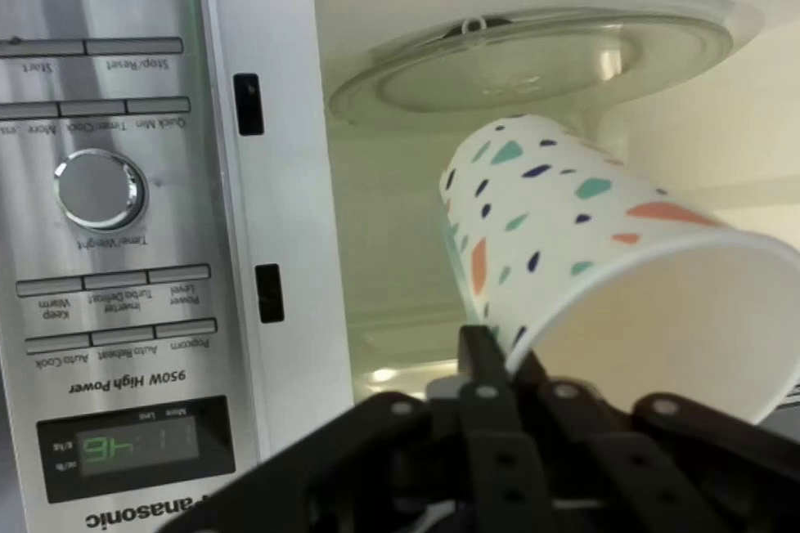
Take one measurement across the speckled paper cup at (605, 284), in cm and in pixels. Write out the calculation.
Actual size ≈ 12.8 cm
Endpoints: (441, 198), (794, 383)
Size in the image = √((794 − 441)² + (383 − 198)²) = 399 px
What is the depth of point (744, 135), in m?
0.44
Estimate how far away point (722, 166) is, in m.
0.46
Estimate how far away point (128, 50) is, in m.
0.22
